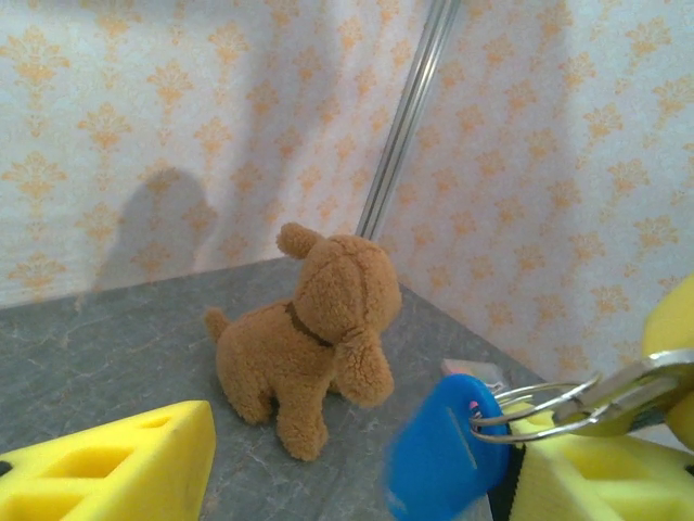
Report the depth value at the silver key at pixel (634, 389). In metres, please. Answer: About 0.060 metres from the camera.
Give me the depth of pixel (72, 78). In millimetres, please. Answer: About 453 millimetres from the camera.
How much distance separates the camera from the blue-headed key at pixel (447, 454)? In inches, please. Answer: Looks like 3.5 inches.
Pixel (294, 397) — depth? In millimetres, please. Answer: 439 millimetres.
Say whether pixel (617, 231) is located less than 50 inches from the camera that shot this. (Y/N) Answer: Y
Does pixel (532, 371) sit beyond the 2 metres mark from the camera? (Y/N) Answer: N
